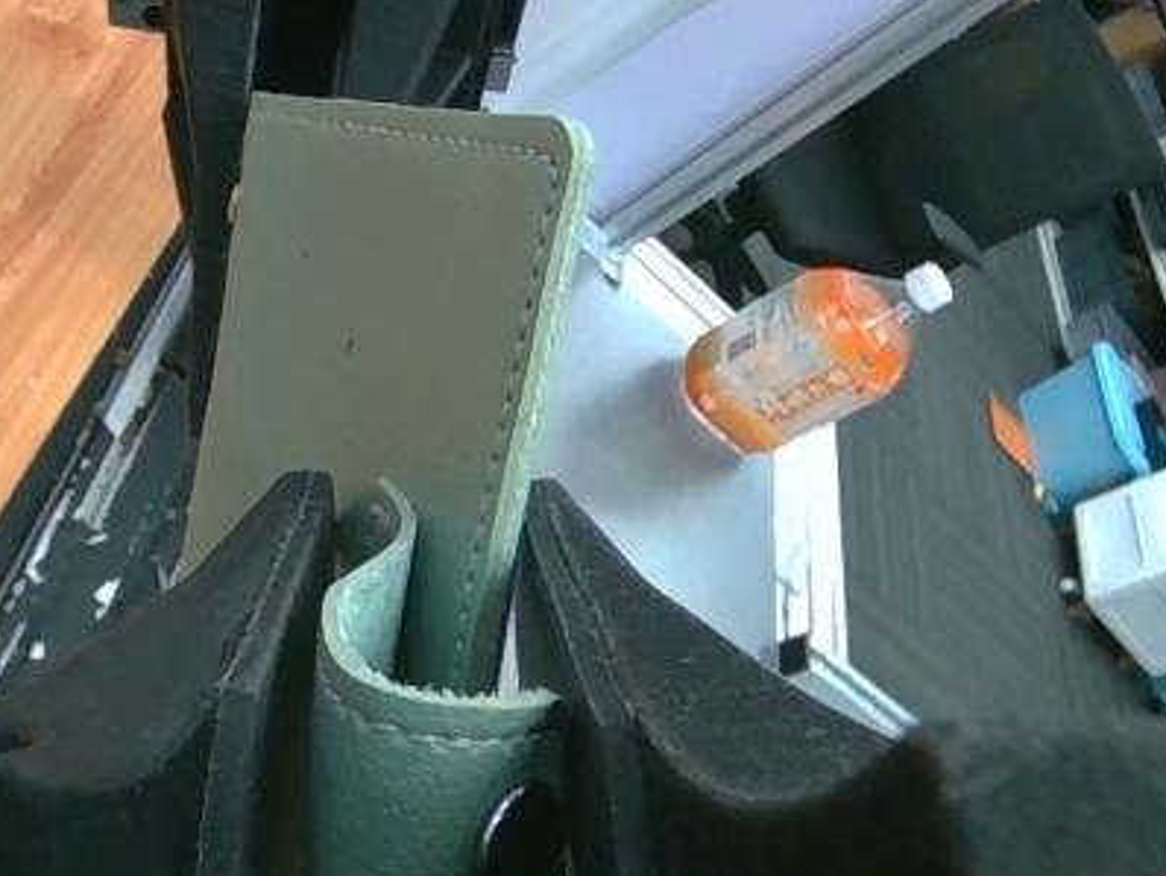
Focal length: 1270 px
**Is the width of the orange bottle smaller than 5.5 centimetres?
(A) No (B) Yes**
A

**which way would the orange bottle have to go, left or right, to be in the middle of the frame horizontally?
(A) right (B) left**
B

